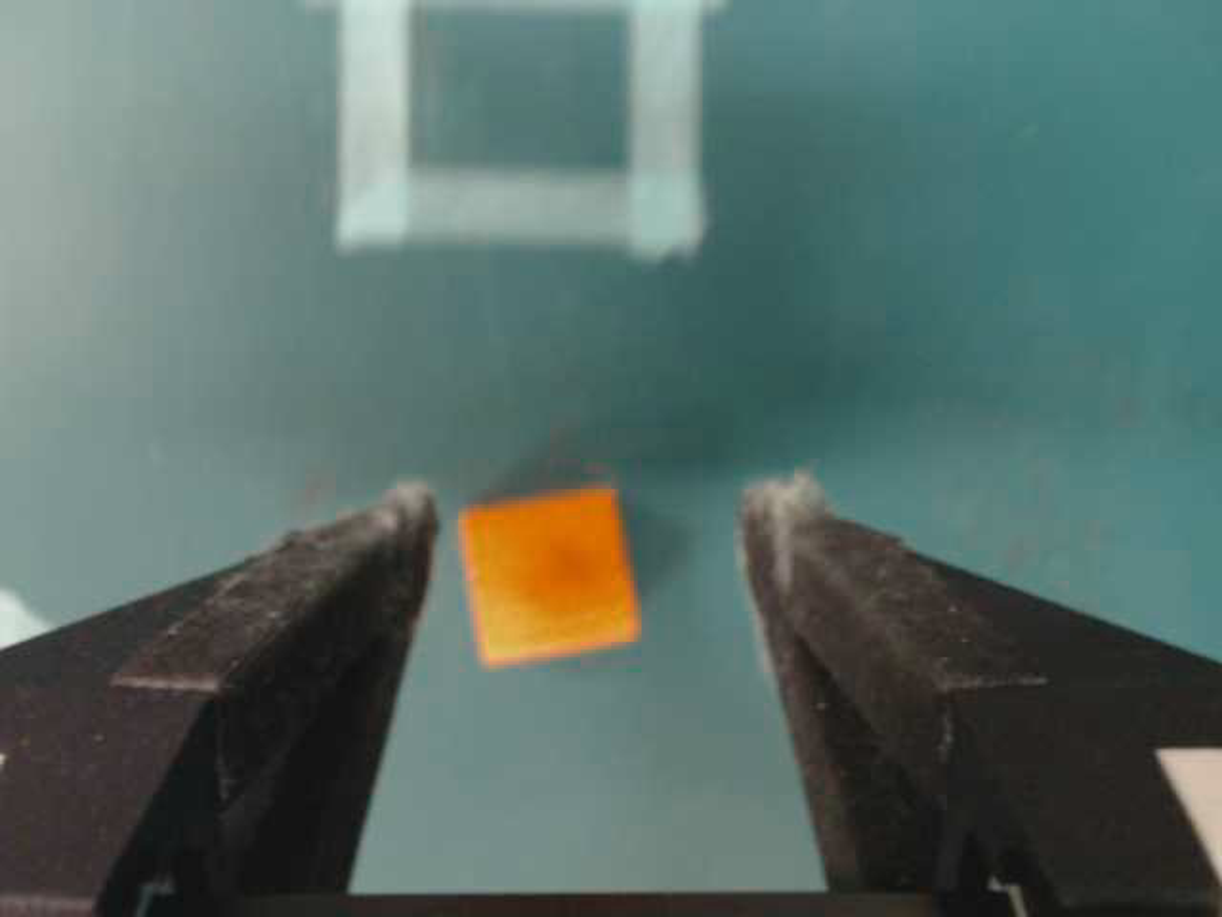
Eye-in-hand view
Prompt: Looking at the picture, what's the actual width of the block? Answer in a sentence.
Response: The estimated width of the block is 3 cm.

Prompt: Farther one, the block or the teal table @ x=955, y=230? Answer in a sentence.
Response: For the block versus the teal table, the deeper object is the teal table.

